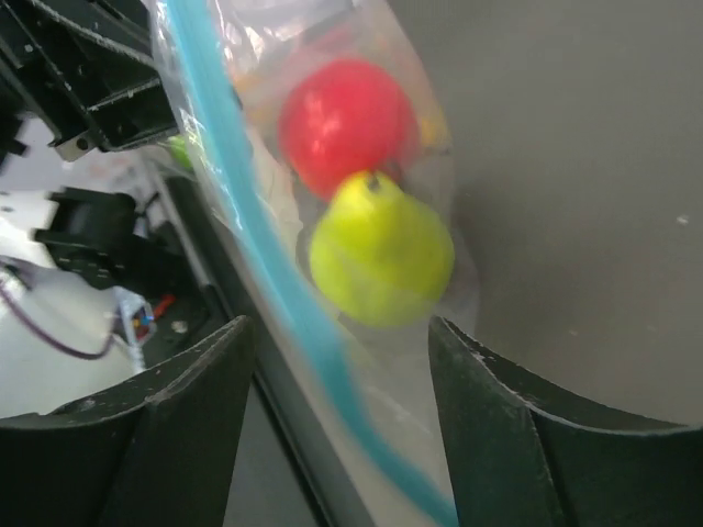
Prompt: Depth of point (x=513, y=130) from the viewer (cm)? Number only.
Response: 38.7

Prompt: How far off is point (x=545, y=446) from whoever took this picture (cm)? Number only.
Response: 6.4

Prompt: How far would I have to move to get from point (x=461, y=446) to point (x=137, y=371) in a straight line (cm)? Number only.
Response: 47.9

